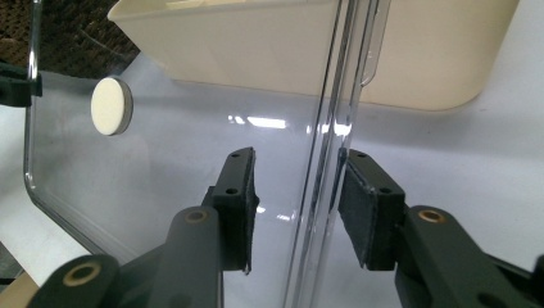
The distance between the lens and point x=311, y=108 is 194 mm.
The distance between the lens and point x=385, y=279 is 121 mm.
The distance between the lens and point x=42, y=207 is 254 mm.
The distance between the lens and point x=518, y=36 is 167 mm.
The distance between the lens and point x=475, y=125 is 146 mm.
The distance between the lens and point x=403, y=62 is 138 mm.
